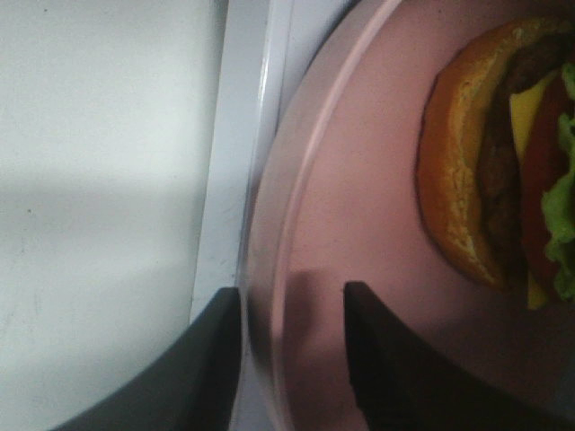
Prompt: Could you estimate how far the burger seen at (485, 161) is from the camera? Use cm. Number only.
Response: 14.7

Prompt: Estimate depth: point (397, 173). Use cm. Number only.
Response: 16.4

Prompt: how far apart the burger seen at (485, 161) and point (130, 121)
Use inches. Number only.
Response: 4.7

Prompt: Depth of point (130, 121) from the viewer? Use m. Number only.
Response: 0.157

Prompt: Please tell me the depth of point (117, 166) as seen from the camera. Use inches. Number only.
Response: 6.2

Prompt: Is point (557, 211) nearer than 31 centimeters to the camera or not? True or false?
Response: True

